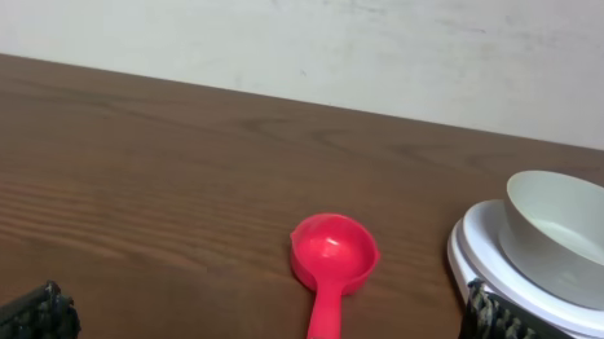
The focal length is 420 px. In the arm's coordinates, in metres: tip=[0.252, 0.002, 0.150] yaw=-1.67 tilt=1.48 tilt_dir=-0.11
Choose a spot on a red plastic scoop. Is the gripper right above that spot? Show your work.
Red plastic scoop: pixel (334, 258)
Where the gripper would land: below the image
Error right in the image: about 0.070 m
Error up in the image: about 0.182 m
Image right, in the arm's axes = (cos(yaw), sin(yaw)) = (cos(-1.67), sin(-1.67)) = (-0.099, -0.995)
Image up, in the arm's axes = (-sin(yaw), cos(yaw)) = (0.995, -0.099)
Move = error right * image right + error up * image up = 0.070 * (-0.099, -0.995) + 0.182 * (0.995, -0.099) = (0.174, -0.088) m
New position = tip + move = (0.252, 0.002) + (0.174, -0.088) = (0.426, -0.086) m
Length of the move = sqrt(0.174^2 + (-0.088)^2) = 0.195 m
Lined up (within 0.02 m)? 0.195 >= 0.02, so no
